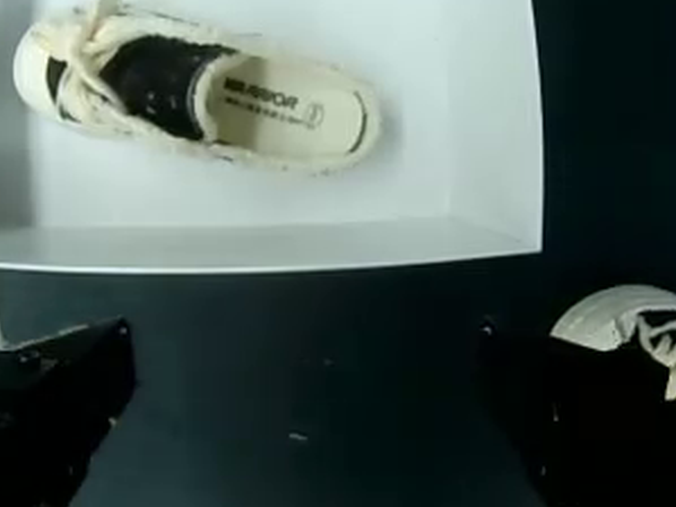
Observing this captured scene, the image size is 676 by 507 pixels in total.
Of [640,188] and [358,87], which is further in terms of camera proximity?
[640,188]

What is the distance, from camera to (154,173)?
12.99 inches

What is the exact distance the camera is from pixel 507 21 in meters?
0.22

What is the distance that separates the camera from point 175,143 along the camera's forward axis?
256 mm

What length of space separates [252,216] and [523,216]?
192 mm

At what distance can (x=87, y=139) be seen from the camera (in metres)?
0.32

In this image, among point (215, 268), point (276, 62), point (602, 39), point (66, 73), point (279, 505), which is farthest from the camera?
point (279, 505)

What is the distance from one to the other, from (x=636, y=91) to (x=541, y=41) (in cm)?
10.9

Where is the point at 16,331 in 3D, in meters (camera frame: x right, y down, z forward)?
(-0.274, 0.081, 0.346)

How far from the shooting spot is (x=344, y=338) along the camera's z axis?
1.202 ft

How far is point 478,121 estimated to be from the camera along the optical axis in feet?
0.93

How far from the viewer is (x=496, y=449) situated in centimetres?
40.2

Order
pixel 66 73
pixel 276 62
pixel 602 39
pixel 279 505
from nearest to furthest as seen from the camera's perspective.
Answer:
pixel 66 73 < pixel 276 62 < pixel 602 39 < pixel 279 505

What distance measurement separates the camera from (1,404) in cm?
6.0

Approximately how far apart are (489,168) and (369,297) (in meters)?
0.14

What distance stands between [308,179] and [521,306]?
202mm

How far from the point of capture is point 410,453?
1.291 feet

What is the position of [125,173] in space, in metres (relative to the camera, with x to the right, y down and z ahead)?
(-0.158, -0.056, 0.328)

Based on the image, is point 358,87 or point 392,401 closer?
point 358,87

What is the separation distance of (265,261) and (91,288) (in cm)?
19.8

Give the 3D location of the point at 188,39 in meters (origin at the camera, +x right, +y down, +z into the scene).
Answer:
(-0.089, -0.126, 0.255)

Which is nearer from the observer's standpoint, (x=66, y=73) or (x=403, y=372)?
(x=66, y=73)

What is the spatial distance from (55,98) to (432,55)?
0.27m
